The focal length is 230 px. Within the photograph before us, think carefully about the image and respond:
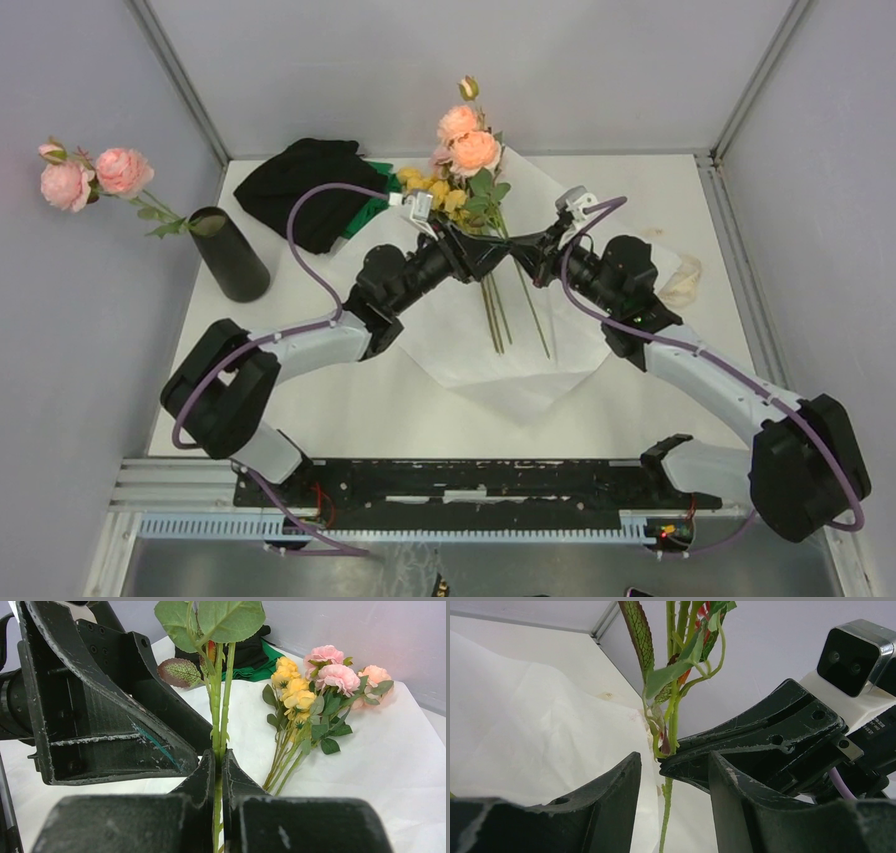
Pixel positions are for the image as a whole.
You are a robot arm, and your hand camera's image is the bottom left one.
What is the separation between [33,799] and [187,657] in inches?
17.93

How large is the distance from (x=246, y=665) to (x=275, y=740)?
0.216m

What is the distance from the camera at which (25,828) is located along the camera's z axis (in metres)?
0.404

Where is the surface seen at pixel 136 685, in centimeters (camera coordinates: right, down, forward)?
(-6.6, -3.3, 17.5)

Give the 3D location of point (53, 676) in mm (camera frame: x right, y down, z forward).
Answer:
(-92, -28, 124)

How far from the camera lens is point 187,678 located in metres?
0.139

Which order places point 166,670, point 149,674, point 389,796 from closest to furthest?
point 166,670, point 149,674, point 389,796

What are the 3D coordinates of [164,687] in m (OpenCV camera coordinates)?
(-0.043, -0.030, 0.170)

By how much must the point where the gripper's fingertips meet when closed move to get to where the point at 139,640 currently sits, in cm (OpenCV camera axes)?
(-6.4, -8.7, 3.1)

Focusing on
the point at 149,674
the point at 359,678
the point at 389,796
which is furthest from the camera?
the point at 359,678

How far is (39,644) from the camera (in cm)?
11.8

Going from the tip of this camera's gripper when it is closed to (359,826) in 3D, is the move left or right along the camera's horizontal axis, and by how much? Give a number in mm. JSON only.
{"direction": "right", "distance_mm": 20}

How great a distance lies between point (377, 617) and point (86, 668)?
516 millimetres

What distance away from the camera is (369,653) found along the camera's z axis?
1.575 ft

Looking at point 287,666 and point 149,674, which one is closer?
point 149,674

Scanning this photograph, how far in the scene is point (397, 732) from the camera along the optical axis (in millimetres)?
407

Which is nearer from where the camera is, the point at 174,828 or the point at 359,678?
the point at 174,828

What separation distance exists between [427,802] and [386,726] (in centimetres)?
14.4

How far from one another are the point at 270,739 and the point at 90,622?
354mm

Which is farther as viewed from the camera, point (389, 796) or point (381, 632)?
point (381, 632)

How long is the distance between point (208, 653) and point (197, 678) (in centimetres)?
2.0

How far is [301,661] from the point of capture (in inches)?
22.65

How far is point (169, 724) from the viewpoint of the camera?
0.557 feet

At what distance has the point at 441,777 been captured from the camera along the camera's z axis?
347 millimetres

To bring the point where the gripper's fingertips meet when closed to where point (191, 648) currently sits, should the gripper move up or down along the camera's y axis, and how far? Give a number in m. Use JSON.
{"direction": "up", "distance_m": 0.059}

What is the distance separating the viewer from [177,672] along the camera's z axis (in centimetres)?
13.9

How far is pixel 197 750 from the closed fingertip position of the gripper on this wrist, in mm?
23
